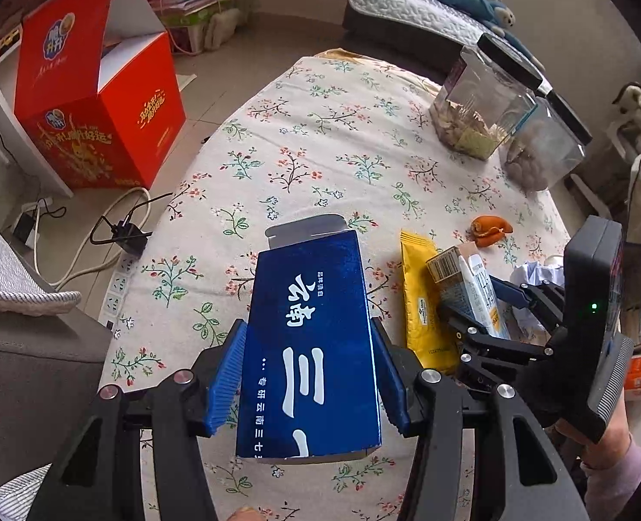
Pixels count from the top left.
Query: Work out how far the spot at pixel (347, 206) is from the spot at pixel (167, 289).
a: 33 cm b: 17 cm c: 64 cm
Result: b
Query: Work out how far the spot at pixel (356, 429) is from the spot at pixel (392, 189).
a: 41 cm b: 23 cm c: 71 cm
Result: b
Query: Work out how far the spot at pixel (226, 346) is from the spot at pixel (281, 190).
a: 17 cm b: 11 cm
Result: a
Query: Is the spot at pixel (314, 258) farther from the camera than the spot at pixel (347, 206), or is it the other way around?
a: the spot at pixel (347, 206) b: the spot at pixel (314, 258)
Result: a
Query: Estimate how far from the lens the spot at pixel (281, 190) is.
a: 24 cm b: 41 cm c: 70 cm
Result: a
Query: Give me the difference in range between the spot at pixel (392, 189) and the spot at pixel (167, 289), the first being farther.
a: 22 cm b: 13 cm c: 7 cm
Result: c
Query: How far away from the viewer does the spot at pixel (226, 346) sit?
a: 9 cm b: 5 cm
Result: a
Query: Depth of the spot at pixel (356, 429) from the viewer?
a: 11 cm b: 8 cm
Result: b
